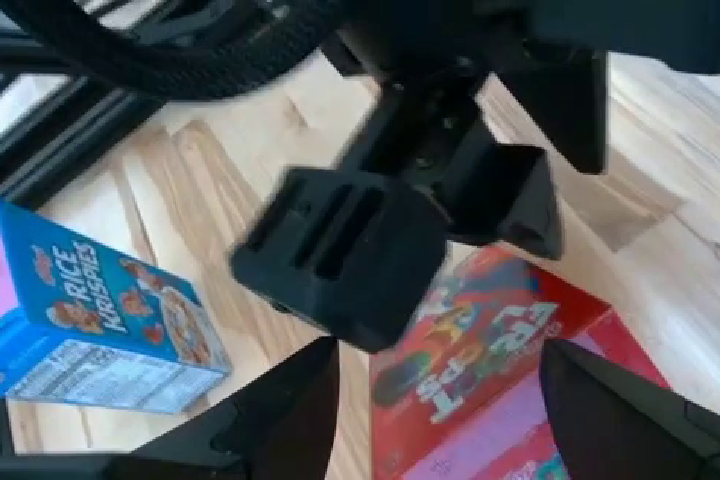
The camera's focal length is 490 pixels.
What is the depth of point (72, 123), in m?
0.388
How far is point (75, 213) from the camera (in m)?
0.371
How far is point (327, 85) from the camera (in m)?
0.329
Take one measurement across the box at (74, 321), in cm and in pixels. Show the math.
Physical size ≈ 8.0 cm
Edges: (67, 402), (82, 235)
Apparent size = √((82 - 67)² + (402 - 235)²) = 168 px
